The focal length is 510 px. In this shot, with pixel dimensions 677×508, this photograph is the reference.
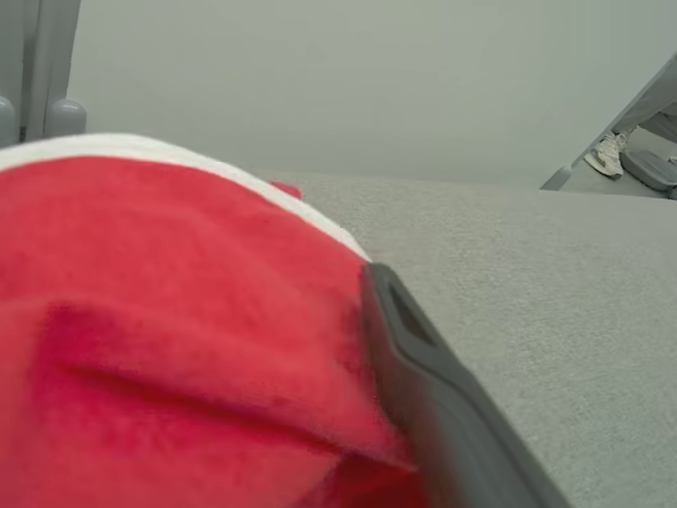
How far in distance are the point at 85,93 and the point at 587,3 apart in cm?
67.7

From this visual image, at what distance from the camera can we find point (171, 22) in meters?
0.491

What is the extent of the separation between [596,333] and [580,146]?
2.502ft

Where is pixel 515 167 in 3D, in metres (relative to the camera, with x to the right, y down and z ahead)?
(0.319, -0.160, 0.999)

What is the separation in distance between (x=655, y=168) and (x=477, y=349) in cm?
208.3

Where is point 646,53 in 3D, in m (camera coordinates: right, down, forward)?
(0.494, -0.327, 0.899)

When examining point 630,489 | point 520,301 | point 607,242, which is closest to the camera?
point 630,489

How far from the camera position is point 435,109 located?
773 millimetres

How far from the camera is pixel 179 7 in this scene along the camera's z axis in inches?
19.01

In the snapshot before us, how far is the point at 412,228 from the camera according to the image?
0.381 m

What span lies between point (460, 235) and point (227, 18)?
332 mm

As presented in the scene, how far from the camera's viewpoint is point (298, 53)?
23.20 inches

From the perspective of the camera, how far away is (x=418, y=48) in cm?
66.9

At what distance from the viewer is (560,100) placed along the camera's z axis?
894 mm

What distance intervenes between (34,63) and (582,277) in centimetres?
53.2

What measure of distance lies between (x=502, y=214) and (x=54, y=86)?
0.454 meters

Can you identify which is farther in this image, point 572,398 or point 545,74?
point 545,74

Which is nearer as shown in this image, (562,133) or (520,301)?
(520,301)

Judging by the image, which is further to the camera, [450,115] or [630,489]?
[450,115]

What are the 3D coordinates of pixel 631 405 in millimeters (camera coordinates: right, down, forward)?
(171, 90, 338)

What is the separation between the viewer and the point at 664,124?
2.180 meters

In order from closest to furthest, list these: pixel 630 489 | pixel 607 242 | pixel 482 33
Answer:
pixel 630 489
pixel 607 242
pixel 482 33

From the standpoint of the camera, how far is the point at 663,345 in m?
0.409
